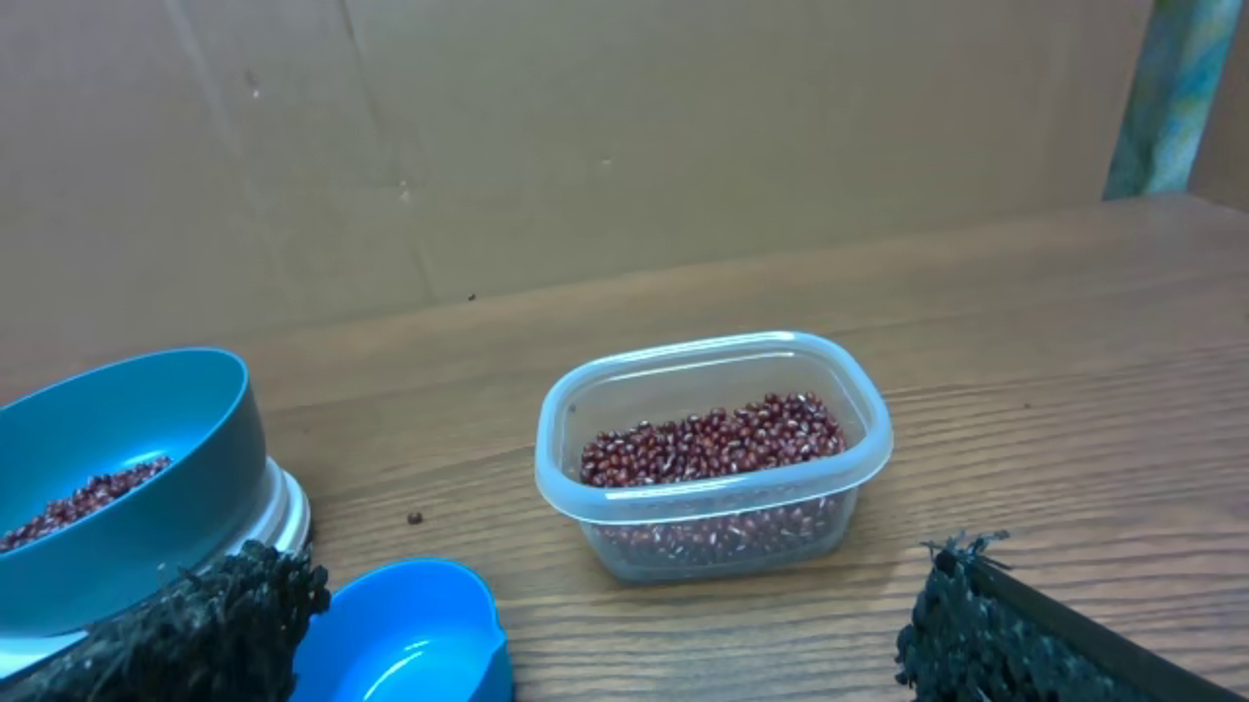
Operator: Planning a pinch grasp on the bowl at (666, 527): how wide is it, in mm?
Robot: 151 mm
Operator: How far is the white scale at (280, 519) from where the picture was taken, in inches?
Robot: 13.6 in
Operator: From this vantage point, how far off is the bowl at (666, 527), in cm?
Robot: 26.7 cm
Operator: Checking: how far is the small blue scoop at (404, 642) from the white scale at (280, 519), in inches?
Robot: 4.4 in
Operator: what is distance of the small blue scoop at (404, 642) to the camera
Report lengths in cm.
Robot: 28.6 cm
